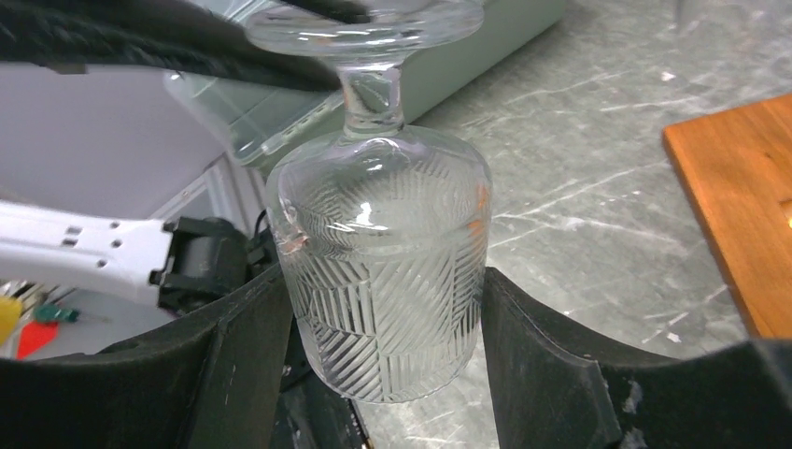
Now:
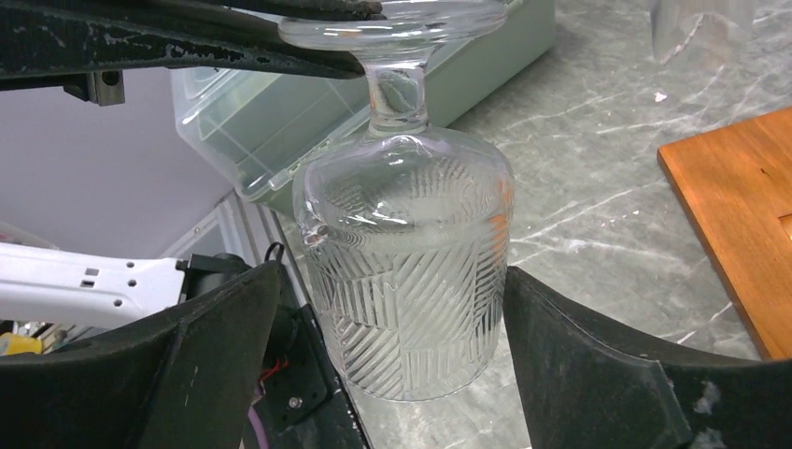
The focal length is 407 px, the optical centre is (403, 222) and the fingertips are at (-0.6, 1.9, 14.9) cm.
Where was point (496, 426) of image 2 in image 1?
[485, 399]
